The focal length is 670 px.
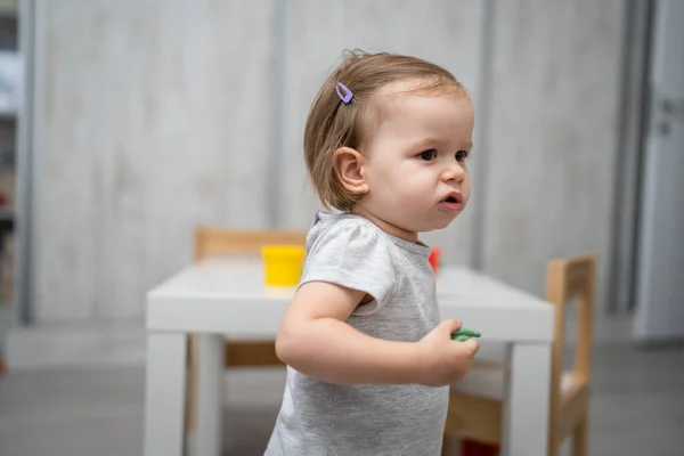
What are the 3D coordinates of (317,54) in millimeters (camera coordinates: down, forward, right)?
(-750, 2889, -106)

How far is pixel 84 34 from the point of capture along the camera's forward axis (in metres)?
2.66

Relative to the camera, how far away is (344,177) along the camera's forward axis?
748mm

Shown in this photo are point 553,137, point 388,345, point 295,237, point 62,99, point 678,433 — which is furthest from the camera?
point 553,137

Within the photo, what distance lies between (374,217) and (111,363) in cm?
226

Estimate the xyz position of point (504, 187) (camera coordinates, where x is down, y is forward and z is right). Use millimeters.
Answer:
(-186, 3080, 747)

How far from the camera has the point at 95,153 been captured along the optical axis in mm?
2691

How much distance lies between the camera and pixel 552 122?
10.3 feet

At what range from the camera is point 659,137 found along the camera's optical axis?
3123 millimetres

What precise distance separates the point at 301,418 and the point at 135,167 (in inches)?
86.2

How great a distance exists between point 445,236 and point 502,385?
1.83m

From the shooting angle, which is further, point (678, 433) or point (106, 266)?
point (106, 266)

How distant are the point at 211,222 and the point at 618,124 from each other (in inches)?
77.6

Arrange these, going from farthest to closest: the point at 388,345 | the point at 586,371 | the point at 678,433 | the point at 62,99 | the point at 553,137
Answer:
the point at 553,137, the point at 62,99, the point at 678,433, the point at 586,371, the point at 388,345

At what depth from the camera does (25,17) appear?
2.58m

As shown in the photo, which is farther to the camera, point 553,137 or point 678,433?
point 553,137

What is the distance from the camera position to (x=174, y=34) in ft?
9.00

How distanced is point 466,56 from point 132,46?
4.72ft

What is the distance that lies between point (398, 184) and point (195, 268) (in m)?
0.84

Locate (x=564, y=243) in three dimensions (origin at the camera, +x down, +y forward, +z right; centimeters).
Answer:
(7, 317, 105)

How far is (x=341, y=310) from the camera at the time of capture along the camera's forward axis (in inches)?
25.0

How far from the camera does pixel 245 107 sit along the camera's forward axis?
2820 mm

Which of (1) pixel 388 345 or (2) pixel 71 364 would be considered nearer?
(1) pixel 388 345
